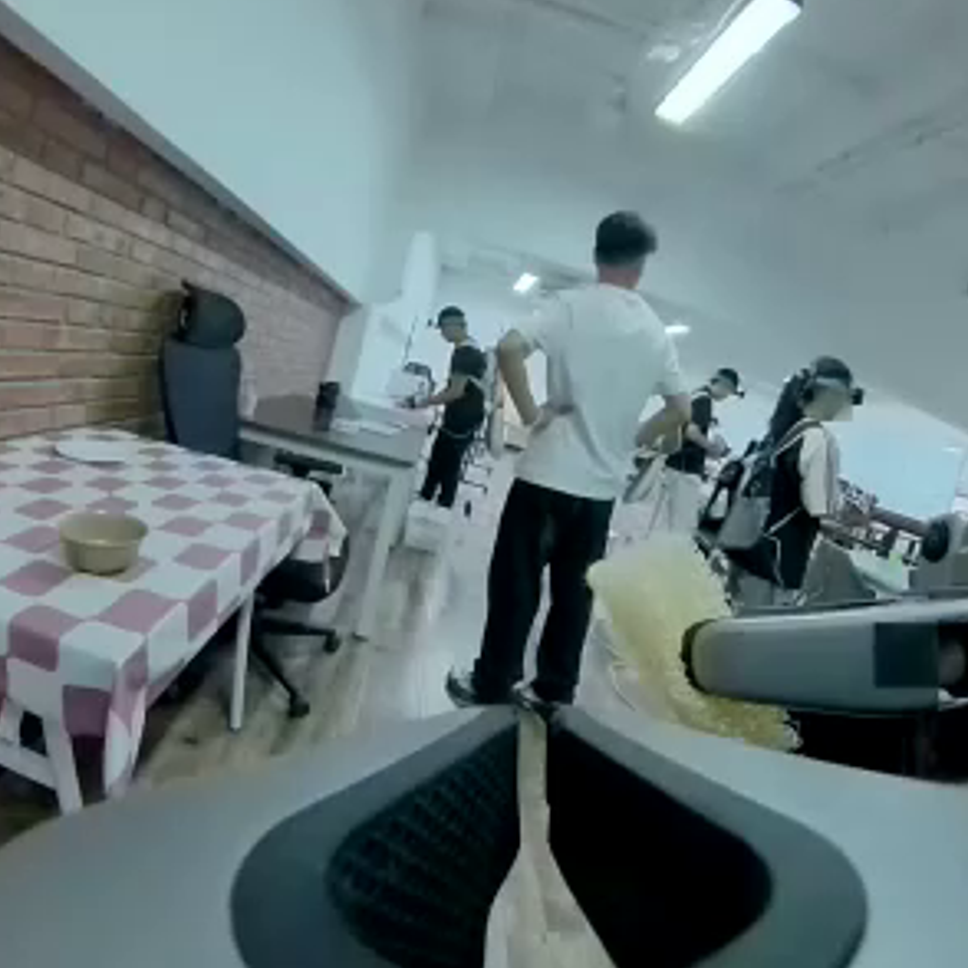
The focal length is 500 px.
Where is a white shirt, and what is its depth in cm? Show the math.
Location: (610, 347)
Edges: (602, 284), (602, 498)
Size in pixels = 498 - 284 = 214 px
Actual size ~ 71.4 cm
Distance from the camera = focal length * actual size / size in pixels = 500 * 71.4 / 214 = 166.8 cm
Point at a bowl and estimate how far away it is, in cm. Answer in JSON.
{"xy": [97, 541], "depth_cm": 49.8}
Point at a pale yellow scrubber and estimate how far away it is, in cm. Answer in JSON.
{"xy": [653, 587], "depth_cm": 16.9}
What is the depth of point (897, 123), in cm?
235.0
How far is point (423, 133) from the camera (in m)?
3.349
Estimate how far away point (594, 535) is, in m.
1.683
